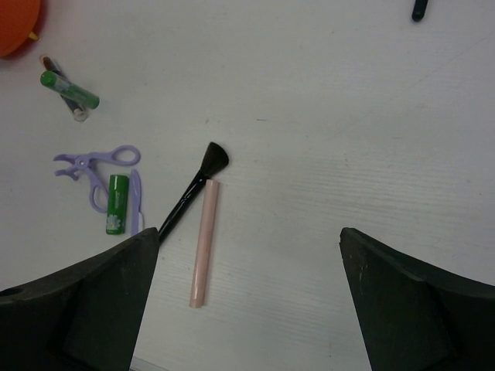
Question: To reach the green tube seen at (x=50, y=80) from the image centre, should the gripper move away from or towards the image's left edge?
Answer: Towards

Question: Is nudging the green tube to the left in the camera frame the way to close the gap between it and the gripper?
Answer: No

